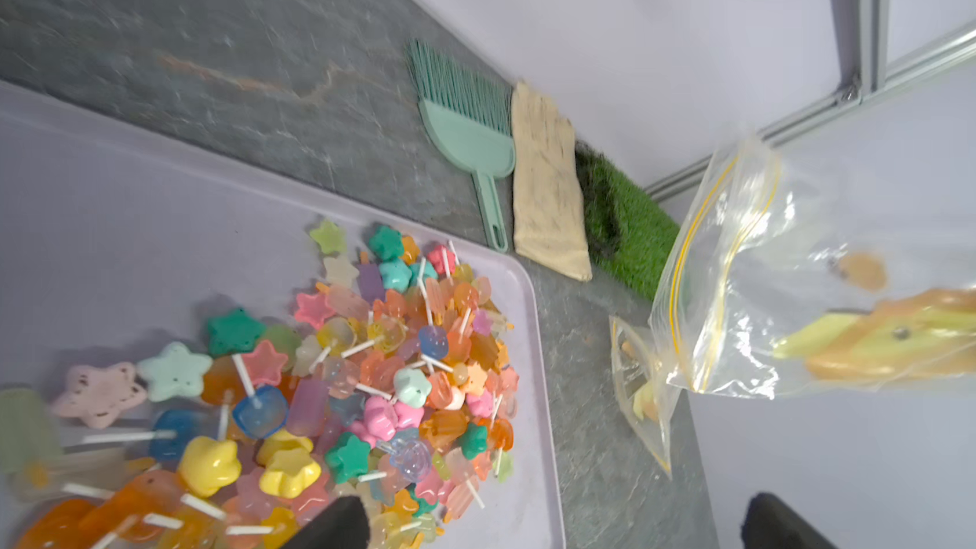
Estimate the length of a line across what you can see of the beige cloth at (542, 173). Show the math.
True span ~ 22.9 cm
Endpoints: (532, 89), (554, 270)
Span in pixels = sqrt((554 - 532)**2 + (270 - 89)**2) = 182 px
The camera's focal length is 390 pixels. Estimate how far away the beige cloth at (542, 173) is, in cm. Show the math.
Distance from the camera = focal length * true span / span in pixels = 390 * 22.9 / 182 = 49.1 cm
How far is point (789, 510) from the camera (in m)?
0.086
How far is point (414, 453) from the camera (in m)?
0.232
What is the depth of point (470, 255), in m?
0.342
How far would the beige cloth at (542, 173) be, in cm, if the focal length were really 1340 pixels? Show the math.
Distance from the camera = focal length * true span / span in pixels = 1340 * 22.9 / 182 = 168.6 cm
